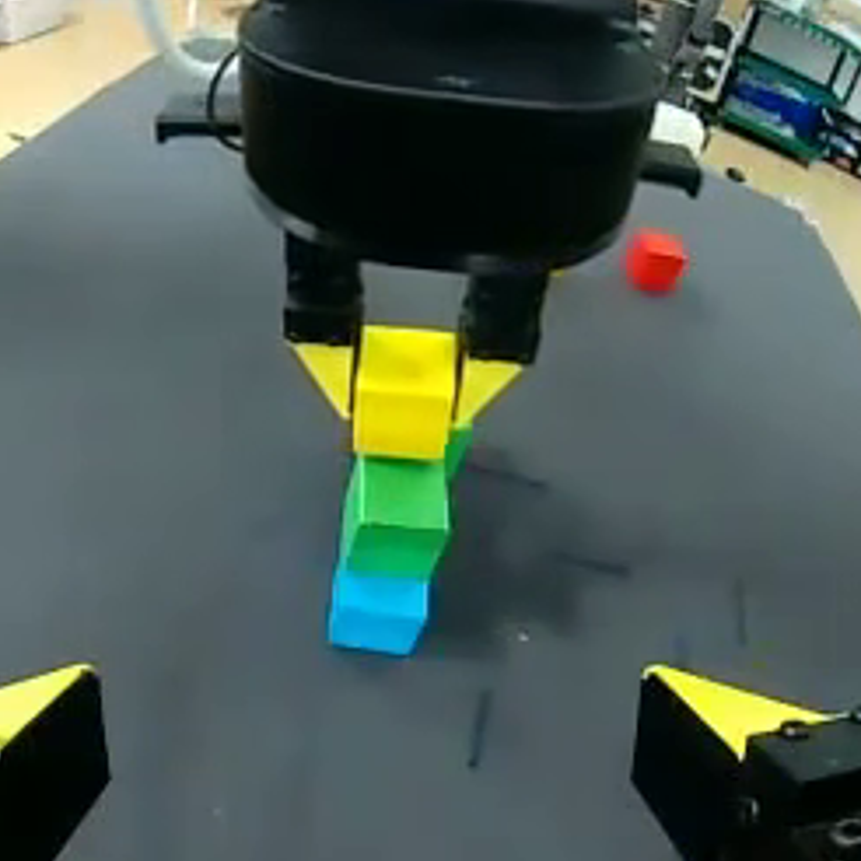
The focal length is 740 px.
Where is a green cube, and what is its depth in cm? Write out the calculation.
Pixel: (400, 498)
Endpoints: (391, 576), (402, 461)
Apparent size = √((402 − 391)² + (576 − 461)²) = 116 px
Real size ≈ 3.8 cm
Distance from the camera = focal length × real size ÷ apparent size = 740 × 3.8 ÷ 116 = 24.2 cm
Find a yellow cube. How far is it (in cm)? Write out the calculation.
Pixel: (411, 365)
Endpoints: (400, 455), (410, 329)
Apparent size = √((410 − 400)² + (455 − 329)²) = 126 px
Real size ≈ 4.1 cm
Distance from the camera = focal length × real size ÷ apparent size = 740 × 4.1 ÷ 126 = 24.1 cm
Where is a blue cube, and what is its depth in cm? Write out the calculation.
Pixel: (379, 617)
Endpoints: (330, 606), (424, 618)
Apparent size = √((424 − 330)² + (618 − 606)²) = 95 px
Real size ≈ 3.2 cm
Distance from the camera = focal length × real size ÷ apparent size = 740 × 3.2 ÷ 95 = 24.9 cm
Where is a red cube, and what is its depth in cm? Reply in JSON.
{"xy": [649, 260], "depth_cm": 46.9}
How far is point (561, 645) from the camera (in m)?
0.276
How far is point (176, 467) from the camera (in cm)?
30.1
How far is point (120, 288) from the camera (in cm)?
37.5
